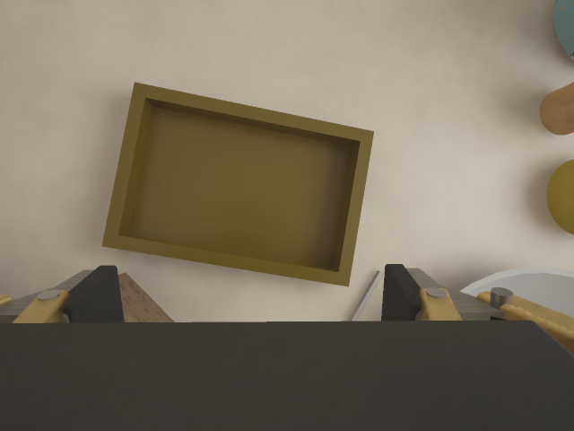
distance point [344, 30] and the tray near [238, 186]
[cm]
10.1 cm
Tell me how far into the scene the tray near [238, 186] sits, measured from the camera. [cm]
19.1 cm
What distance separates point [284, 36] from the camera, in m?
0.199 m
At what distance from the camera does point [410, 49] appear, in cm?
20.6 cm
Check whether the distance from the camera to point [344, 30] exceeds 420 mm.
no
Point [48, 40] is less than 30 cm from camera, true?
yes
